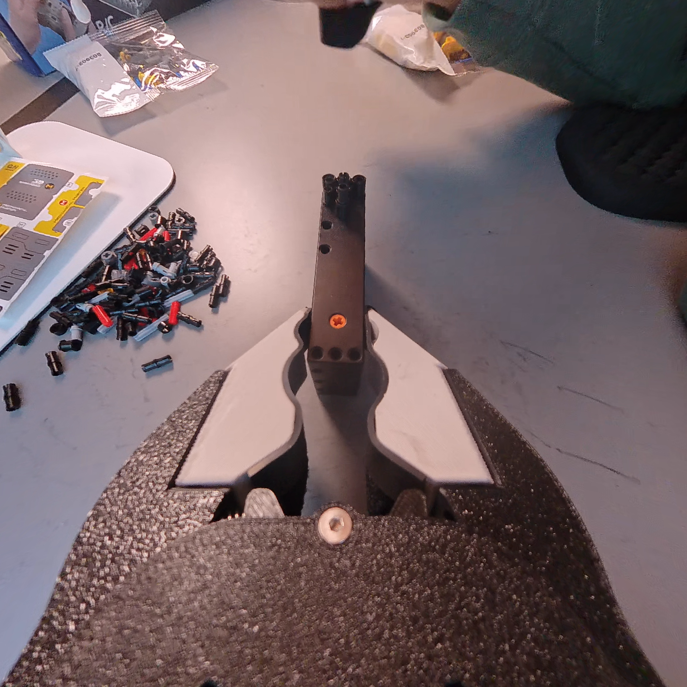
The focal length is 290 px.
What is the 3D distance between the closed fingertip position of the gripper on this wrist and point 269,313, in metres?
0.065

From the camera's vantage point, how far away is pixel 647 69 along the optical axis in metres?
0.232

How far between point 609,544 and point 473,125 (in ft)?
1.115

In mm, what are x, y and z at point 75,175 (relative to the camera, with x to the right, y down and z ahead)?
(-209, -131, 224)

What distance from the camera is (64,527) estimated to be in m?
0.141

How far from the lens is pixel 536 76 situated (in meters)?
0.252

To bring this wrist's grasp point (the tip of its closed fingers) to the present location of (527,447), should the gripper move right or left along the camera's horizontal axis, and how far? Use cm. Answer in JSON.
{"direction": "right", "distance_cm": 4.5}

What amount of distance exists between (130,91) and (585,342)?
43.8cm

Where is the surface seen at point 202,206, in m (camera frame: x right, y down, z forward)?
(-0.114, -0.110, 0.232)

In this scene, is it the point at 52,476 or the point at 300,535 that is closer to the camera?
the point at 300,535

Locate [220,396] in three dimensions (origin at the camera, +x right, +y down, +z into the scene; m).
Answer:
(-0.036, 0.016, 0.085)

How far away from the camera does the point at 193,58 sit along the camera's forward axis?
0.977 ft

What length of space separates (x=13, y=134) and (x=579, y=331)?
49.1 centimetres

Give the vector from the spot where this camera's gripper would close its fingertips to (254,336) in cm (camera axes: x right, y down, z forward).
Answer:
(-5.8, 1.0, 3.3)

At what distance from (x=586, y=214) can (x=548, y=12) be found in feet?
0.479

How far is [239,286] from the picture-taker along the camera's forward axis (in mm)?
202

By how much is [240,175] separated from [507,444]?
27.6 cm

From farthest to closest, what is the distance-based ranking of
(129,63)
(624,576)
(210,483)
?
(129,63) → (624,576) → (210,483)

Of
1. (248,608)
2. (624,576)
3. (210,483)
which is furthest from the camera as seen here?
(624,576)

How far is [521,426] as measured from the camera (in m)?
0.165

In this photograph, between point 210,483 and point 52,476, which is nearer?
point 210,483

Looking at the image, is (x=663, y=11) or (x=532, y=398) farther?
(x=663, y=11)

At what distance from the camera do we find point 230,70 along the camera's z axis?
31.5cm

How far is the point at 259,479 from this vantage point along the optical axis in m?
0.064

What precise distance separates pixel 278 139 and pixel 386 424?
0.966 ft

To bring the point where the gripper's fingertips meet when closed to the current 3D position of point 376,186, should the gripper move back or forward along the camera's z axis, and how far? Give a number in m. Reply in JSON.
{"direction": "forward", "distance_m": 0.092}

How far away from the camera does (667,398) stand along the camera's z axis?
0.565 ft
